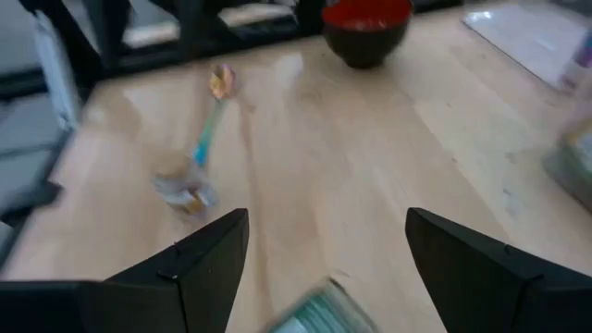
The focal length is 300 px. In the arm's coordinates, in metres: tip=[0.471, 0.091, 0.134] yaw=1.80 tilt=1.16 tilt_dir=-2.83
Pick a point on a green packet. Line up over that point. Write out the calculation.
Green packet: pixel (327, 313)
Where the gripper would land: (341, 307)
Error right in the picture ≈ -0.008 m
Error up in the picture ≈ -0.003 m
Picture right, in the arm's axes = (cos(yaw), sin(yaw)) = (cos(1.80), sin(1.80)) = (-0.227, 0.974)
Picture up, in the arm's axes = (-sin(yaw), cos(yaw)) = (-0.974, -0.227)
Move = error right · picture right + error up · picture up = -0.008 · (-0.227, 0.974) + (-0.003) · (-0.974, -0.227) = (0.005, -0.007) m
New position = tip + move = (0.471, 0.091) + (0.005, -0.007) = (0.476, 0.084) m
Distance to move = √(0.005² + (-0.007)²) = 0.009 m
Lined up to begin with (within 0.02 m)? 0.009 < 0.02, so yes
